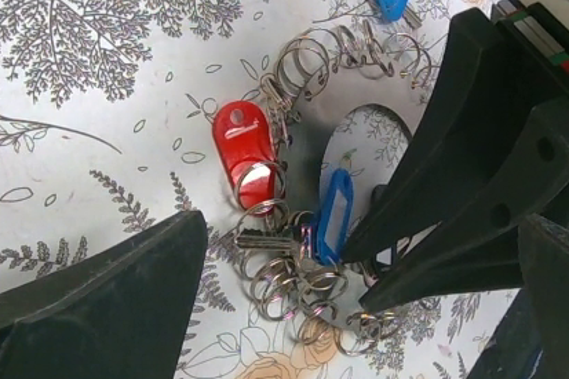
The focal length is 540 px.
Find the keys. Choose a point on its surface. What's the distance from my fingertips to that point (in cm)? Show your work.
Where the fingertips would meet: pixel (360, 224), depth: about 14.9 cm
Keys: pixel (248, 153), depth: about 21.6 cm
Forward = object depth - fingertip depth = 21.6 - 14.9 = 6.7 cm
Right of the fingertips: about -4.5 cm
Down from the fingertips: about -2.0 cm
Total distance = sqrt(forward^2 + right^2 + down^2) = sqrt(6.7^2 + (-4.5)^2 + (-2.0)^2) = 8.3 cm
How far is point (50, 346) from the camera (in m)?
0.077
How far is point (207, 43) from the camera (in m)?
0.207
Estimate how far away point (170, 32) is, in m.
0.195
